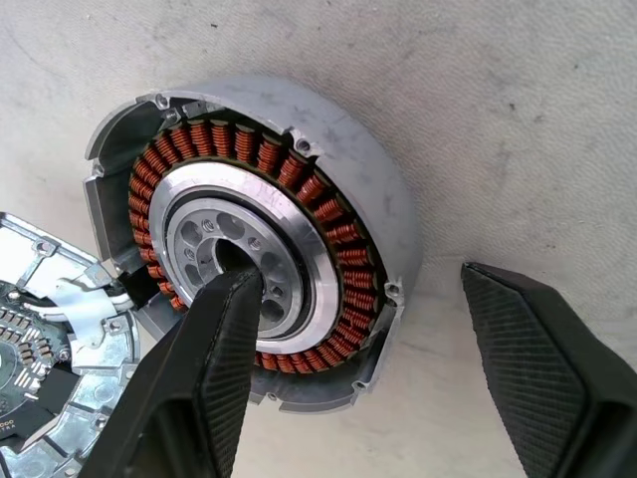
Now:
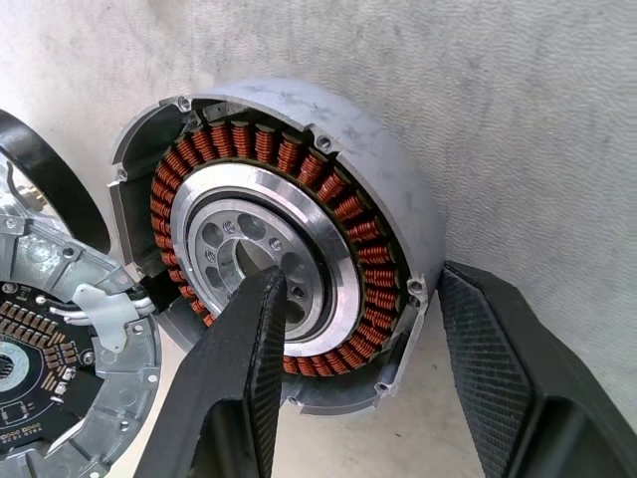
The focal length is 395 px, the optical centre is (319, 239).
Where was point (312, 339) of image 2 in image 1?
moved
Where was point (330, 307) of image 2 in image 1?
moved
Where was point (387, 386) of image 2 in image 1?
moved
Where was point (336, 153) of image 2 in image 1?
moved
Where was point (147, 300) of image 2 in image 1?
moved
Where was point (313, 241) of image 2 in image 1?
moved
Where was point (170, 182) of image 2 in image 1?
moved
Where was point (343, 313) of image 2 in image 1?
moved
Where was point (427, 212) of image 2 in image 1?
moved
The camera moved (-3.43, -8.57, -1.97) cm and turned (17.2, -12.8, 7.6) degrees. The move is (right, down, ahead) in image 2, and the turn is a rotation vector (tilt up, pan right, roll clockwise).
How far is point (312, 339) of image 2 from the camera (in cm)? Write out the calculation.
Match in image 1: it moved, so can't triangulate
Depth by eye ≈ 11.4 cm
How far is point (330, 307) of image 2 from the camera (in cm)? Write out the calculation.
Match in image 1: it moved, so can't triangulate
Depth by eye ≈ 10.6 cm
